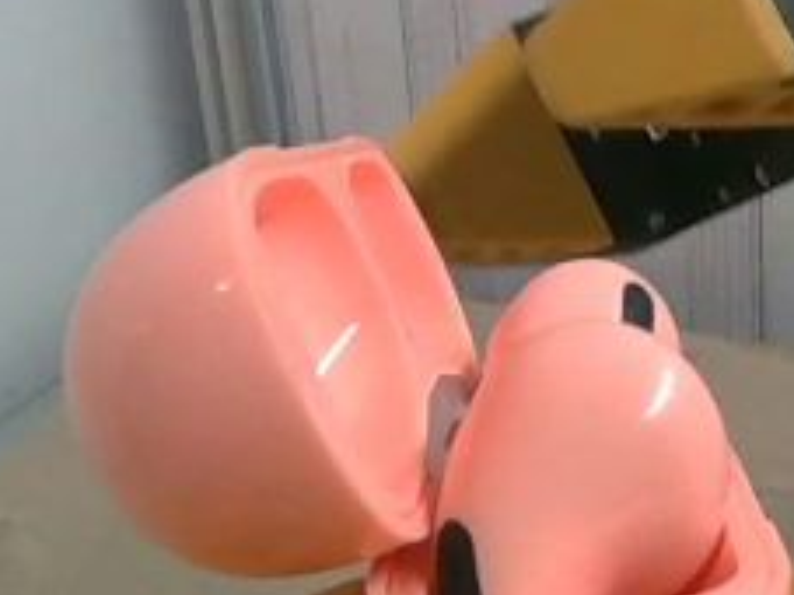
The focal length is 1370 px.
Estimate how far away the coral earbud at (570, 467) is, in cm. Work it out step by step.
Real size: about 1.5 cm
Opposite edges: (449, 467), (729, 467)
Apparent size = 729 - 449 = 280 px
Distance from the camera = focal length * real size / apparent size = 1370 * 1.5 / 280 = 7.3 cm
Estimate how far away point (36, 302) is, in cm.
89.7
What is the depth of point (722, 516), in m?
0.072
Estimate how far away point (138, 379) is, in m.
0.070
